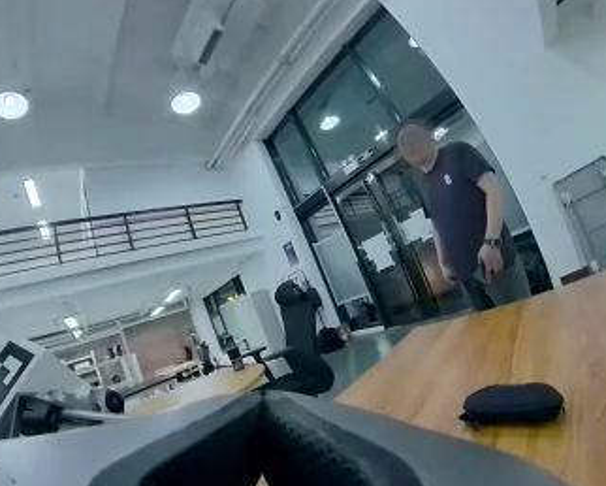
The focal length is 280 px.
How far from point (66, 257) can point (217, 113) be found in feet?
11.691

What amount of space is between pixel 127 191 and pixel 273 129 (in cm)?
278.1

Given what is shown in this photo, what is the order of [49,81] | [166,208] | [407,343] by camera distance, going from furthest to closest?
1. [166,208]
2. [49,81]
3. [407,343]

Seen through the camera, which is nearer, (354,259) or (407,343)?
(407,343)

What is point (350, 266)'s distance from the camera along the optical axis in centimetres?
450.3

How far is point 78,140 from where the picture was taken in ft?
11.409

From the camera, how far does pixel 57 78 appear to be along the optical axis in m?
2.689

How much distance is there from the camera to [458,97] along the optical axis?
277.7cm

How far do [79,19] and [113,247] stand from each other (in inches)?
123.04

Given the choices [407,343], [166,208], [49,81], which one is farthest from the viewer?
[166,208]

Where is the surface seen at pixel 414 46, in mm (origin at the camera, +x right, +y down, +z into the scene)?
(1465, -2479, 3129)

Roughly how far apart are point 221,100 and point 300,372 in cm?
456.2

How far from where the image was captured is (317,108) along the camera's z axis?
14.179 ft

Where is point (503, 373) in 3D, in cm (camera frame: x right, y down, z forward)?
(42.4, 26.5, 50.3)

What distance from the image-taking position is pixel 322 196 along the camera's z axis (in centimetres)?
454.1

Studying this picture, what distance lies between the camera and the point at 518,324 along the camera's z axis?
2.261ft

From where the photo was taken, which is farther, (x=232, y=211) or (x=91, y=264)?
(x=232, y=211)

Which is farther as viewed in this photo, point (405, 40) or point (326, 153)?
point (326, 153)

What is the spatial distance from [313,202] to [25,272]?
173.69 inches

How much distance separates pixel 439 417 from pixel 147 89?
504.2cm

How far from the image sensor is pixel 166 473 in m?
0.051

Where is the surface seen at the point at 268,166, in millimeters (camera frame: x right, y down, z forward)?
(-610, -1375, 4970)

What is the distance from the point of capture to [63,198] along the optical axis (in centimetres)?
346.8
